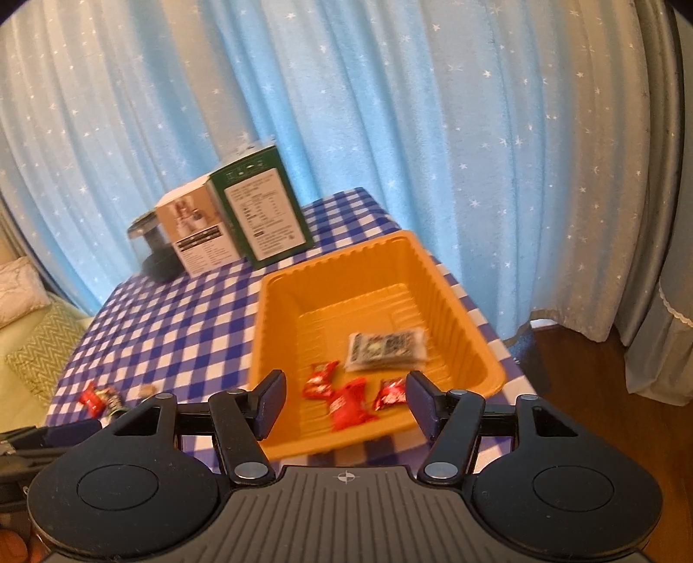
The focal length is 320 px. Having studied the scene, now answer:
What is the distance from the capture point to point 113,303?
728mm

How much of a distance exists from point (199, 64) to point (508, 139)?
78.5 centimetres

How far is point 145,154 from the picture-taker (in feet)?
2.570

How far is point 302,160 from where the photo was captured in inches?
31.82

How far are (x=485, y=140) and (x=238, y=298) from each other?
2.250 ft

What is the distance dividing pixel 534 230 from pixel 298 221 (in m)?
0.737

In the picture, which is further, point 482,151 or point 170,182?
point 170,182

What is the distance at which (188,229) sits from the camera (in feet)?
2.006

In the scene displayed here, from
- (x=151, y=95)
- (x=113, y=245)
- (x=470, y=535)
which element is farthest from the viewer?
(x=113, y=245)

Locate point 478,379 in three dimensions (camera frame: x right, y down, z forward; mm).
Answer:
(108, 64, 244)

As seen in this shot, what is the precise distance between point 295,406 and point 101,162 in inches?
42.50

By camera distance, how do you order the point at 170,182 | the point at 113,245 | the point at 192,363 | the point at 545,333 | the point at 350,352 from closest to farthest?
the point at 350,352 < the point at 192,363 < the point at 170,182 < the point at 113,245 < the point at 545,333

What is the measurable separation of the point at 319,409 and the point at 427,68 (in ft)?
2.487

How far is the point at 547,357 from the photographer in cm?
106.8

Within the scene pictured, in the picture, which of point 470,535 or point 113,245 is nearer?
point 470,535

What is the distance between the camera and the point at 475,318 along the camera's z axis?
35.5 cm

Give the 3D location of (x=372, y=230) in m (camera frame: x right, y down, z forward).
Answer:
(0.049, -0.128, 0.584)

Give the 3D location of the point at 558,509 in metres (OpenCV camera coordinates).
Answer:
(0.038, 0.037, 0.039)

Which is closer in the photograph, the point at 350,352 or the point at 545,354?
the point at 350,352

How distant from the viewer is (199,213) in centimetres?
59.4

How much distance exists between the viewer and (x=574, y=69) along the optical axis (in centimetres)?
54.2

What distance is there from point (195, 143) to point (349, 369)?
2.819 feet

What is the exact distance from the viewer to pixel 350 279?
0.441 m
